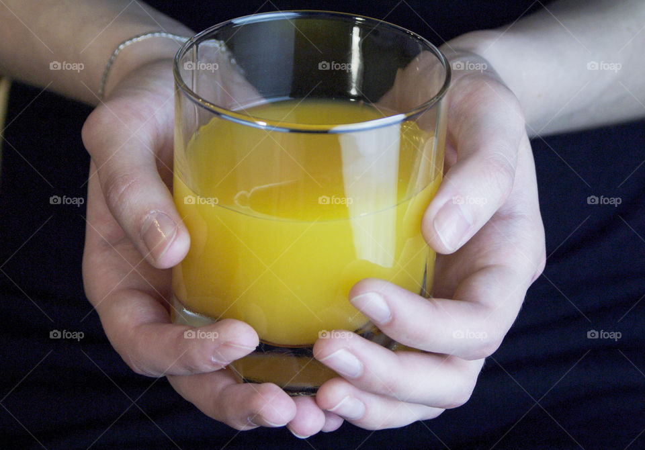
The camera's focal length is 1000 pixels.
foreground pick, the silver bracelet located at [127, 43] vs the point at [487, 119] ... point at [487, 119]
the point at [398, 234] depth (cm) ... 25.3
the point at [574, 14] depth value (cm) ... 42.0
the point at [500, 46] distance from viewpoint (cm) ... 38.6
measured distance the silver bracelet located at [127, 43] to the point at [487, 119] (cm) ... 15.0
